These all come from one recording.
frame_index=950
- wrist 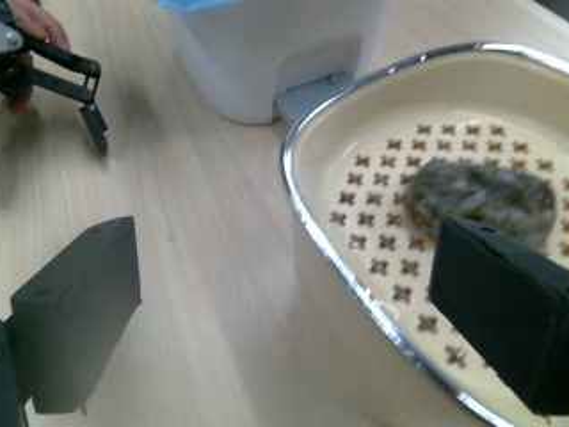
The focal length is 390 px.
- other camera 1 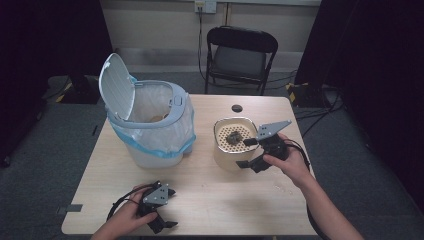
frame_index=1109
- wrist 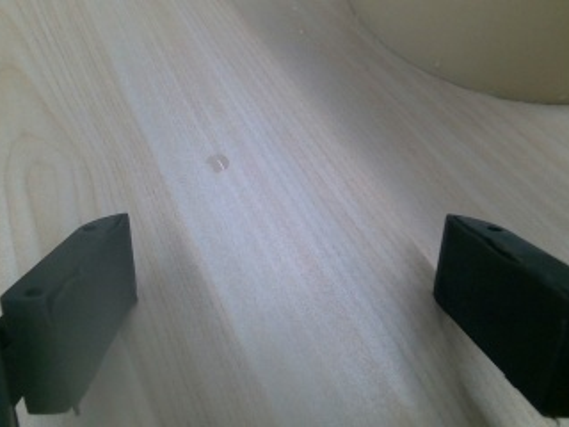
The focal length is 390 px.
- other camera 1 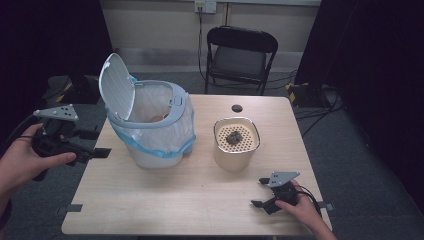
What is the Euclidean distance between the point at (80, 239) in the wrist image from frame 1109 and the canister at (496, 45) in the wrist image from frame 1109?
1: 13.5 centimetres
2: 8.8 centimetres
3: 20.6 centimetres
1
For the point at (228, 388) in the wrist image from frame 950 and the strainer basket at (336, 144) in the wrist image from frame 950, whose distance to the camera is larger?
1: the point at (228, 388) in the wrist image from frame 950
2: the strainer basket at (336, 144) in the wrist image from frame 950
1
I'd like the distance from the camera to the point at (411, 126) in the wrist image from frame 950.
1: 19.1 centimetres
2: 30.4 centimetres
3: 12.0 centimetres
1
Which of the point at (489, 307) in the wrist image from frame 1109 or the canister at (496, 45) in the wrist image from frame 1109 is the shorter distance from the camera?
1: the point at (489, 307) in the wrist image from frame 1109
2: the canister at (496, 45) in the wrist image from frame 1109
1
